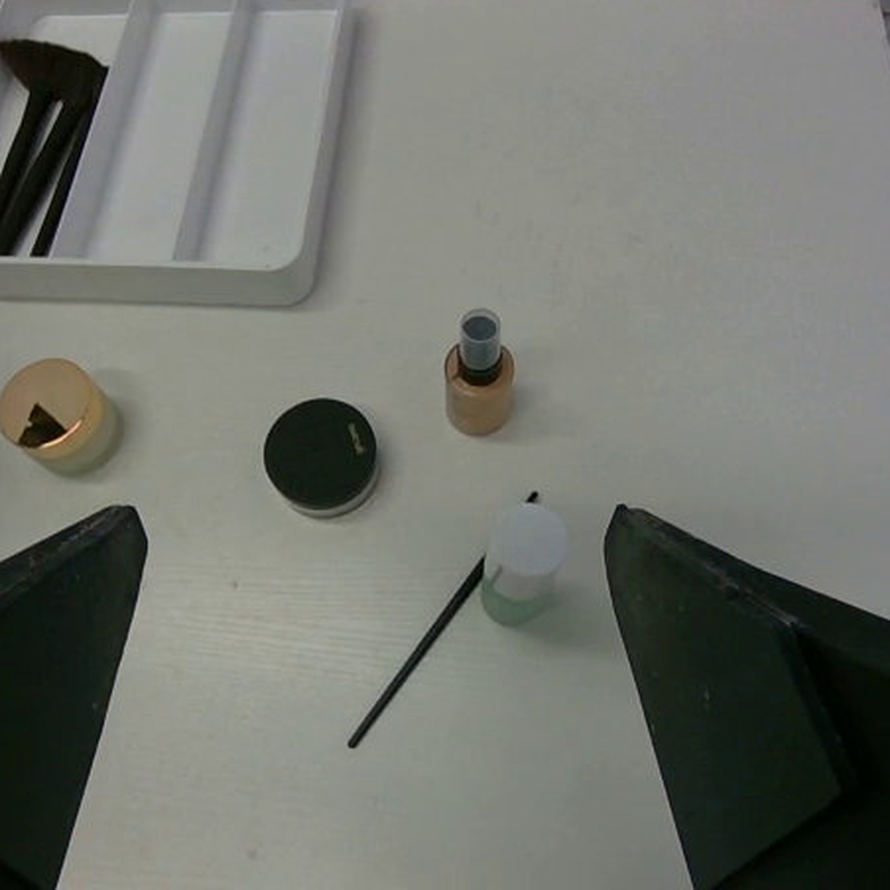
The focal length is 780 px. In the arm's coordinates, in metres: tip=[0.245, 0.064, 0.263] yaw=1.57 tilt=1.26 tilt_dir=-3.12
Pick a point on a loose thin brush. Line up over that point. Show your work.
Loose thin brush: pixel (436, 629)
Where the gripper would land: (428, 664)
Error right in the picture ≈ 0.005 m
Error up in the picture ≈ 0.017 m
Picture right, in the arm's axes = (cos(yaw), sin(yaw)) = (cos(1.57), sin(1.57)) = (0.001, 1.000)
Picture up, in the arm's axes = (-sin(yaw), cos(yaw)) = (-1.000, 0.001)
Move = error right × picture right + error up × picture up = 0.005 × (0.001, 1.000) + 0.017 × (-1.000, 0.001) = (-0.017, 0.005) m
New position = tip + move = (0.245, 0.064) + (-0.017, 0.005) = (0.228, 0.069) m
Distance to move = √((-0.017)² + 0.005²) = 0.018 m
Already lined up (within 0.02 m)? 0.018 < 0.02, so yes
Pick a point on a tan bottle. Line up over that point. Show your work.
Tan bottle: pixel (479, 379)
Where the gripper would land: (428, 664)
Error right in the picture ≈ 0.032 m
Error up in the picture ≈ 0.131 m
Picture right, in the arm's axes = (cos(yaw), sin(yaw)) = (cos(1.57), sin(1.57)) = (0.001, 1.000)
Picture up, in the arm's axes = (-sin(yaw), cos(yaw)) = (-1.000, 0.001)
Move = error right × picture right + error up × picture up = 0.032 × (0.001, 1.000) + 0.131 × (-1.000, 0.001) = (-0.131, 0.032) m
New position = tip + move = (0.245, 0.064) + (-0.131, 0.032) = (0.114, 0.096) m
Distance to move = √((-0.131)² + 0.032²) = 0.135 m
Already lined up (within 0.02 m)? 0.135 ≥ 0.02, so no
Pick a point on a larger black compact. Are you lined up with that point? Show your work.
Larger black compact: pixel (317, 457)
Where the gripper would land: (428, 664)
Error right in the picture ≈ -0.055 m
Error up in the picture ≈ 0.106 m
Picture right, in the arm's axes = (cos(yaw), sin(yaw)) = (cos(1.57), sin(1.57)) = (0.001, 1.000)
Picture up, in the arm's axes = (-sin(yaw), cos(yaw)) = (-1.000, 0.001)
Move = error right × picture right + error up × picture up = -0.055 × (0.001, 1.000) + 0.106 × (-1.000, 0.001) = (-0.106, -0.055) m
New position = tip + move = (0.245, 0.064) + (-0.106, -0.055) = (0.139, 0.009) m
Distance to move = √((-0.106)² + (-0.055)²) = 0.119 m
Lined up (within 0.02 m)? 0.119 ≥ 0.02, so no
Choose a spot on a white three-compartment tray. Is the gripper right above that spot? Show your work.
White three-compartment tray: pixel (121, 280)
Where the gripper would land: (428, 664)
Error right in the picture ≈ -0.182 m
Error up in the picture ≈ 0.229 m
Picture right, in the arm's axes = (cos(yaw), sin(yaw)) = (cos(1.57), sin(1.57)) = (0.001, 1.000)
Picture up, in the arm's axes = (-sin(yaw), cos(yaw)) = (-1.000, 0.001)
Move = error right × picture right + error up × picture up = -0.182 × (0.001, 1.000) + 0.229 × (-1.000, 0.001) = (-0.229, -0.182) m
New position = tip + move = (0.245, 0.064) + (-0.229, -0.182) = (0.016, -0.118) m
Distance to move = √((-0.229)² + (-0.182)²) = 0.293 m
Lined up (within 0.02 m)? 0.293 ≥ 0.02, so no
